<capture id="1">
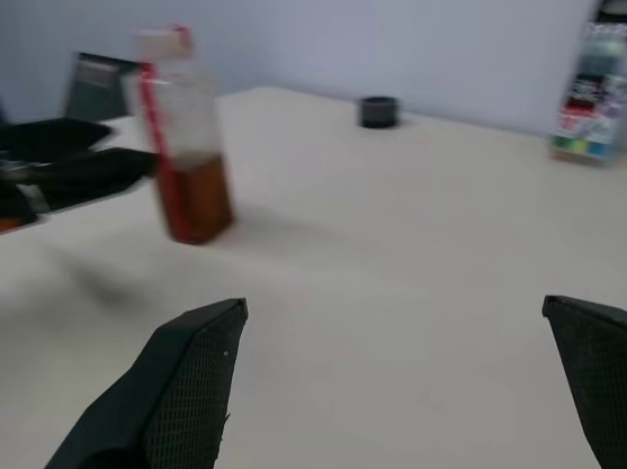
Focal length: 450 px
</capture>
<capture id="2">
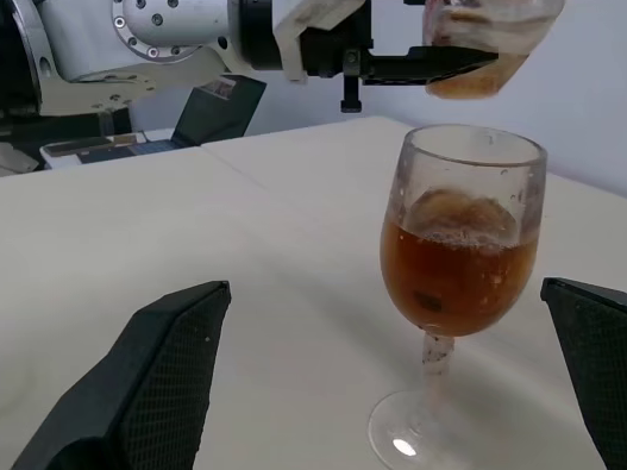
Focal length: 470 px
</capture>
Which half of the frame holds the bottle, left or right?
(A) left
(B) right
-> (B)
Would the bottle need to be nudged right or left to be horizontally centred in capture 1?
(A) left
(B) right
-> (B)
